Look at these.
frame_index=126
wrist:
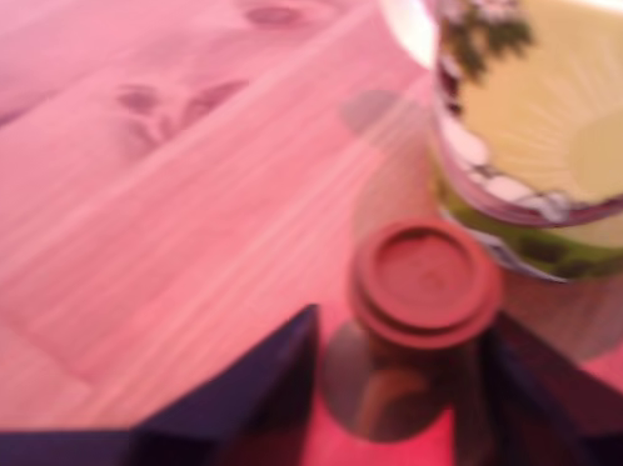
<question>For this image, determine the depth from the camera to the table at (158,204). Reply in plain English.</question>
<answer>From the look of it, the table at (158,204) is 6.4 in from the camera.</answer>
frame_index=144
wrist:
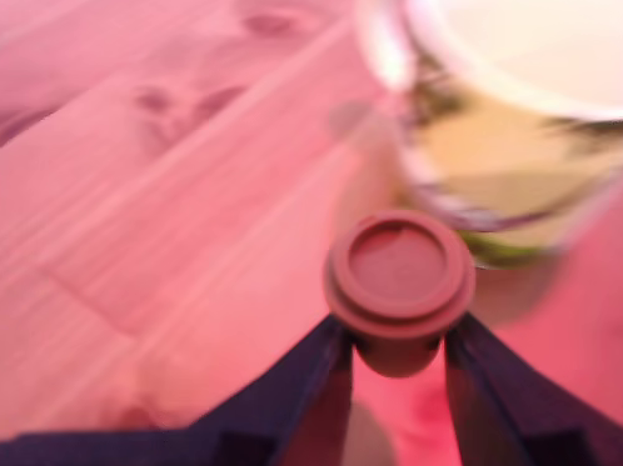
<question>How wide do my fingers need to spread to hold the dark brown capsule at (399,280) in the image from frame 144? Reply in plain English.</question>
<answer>Measured across, the dark brown capsule at (399,280) in the image from frame 144 comes to 1.0 in.</answer>
